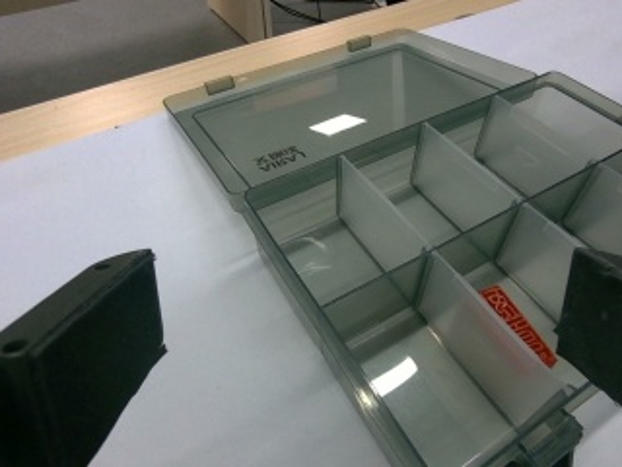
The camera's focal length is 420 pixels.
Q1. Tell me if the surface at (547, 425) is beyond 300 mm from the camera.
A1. No

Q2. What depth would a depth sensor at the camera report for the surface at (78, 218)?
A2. 232 mm

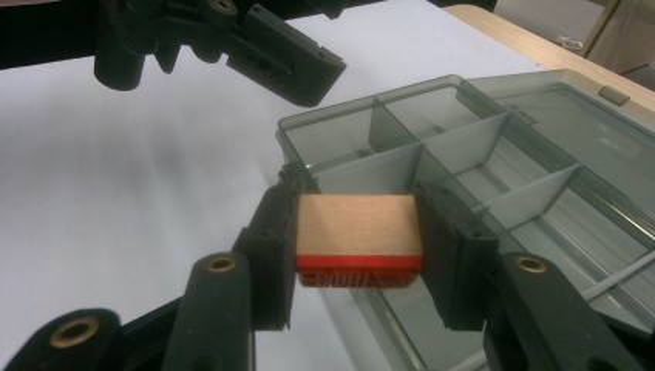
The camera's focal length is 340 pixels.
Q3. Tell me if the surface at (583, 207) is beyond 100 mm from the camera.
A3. Yes

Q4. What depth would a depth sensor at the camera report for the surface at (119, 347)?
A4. 52 mm

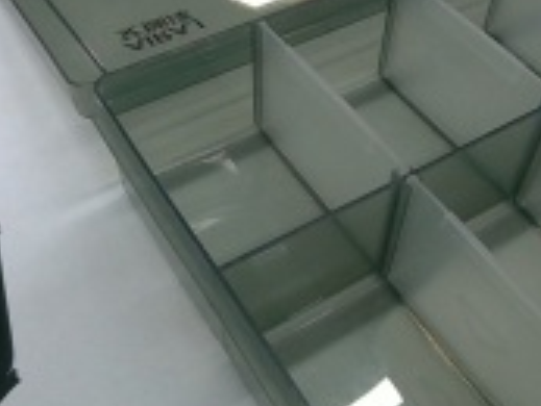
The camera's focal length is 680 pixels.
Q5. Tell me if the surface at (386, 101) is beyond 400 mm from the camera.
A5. No

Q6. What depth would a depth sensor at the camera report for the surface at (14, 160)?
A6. 210 mm

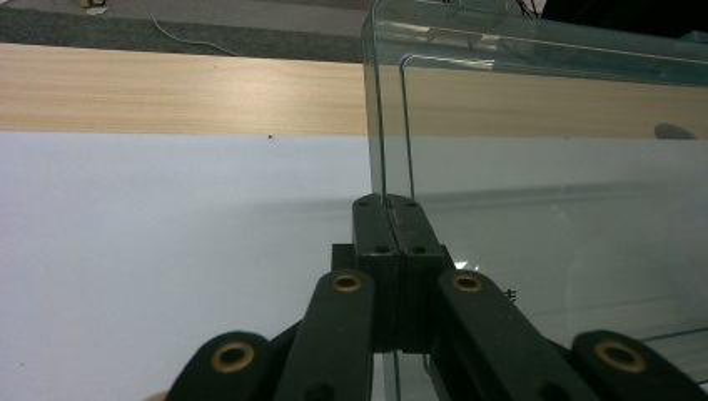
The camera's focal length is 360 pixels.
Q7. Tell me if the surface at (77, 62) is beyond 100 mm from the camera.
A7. Yes

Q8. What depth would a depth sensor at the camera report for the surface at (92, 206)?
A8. 161 mm

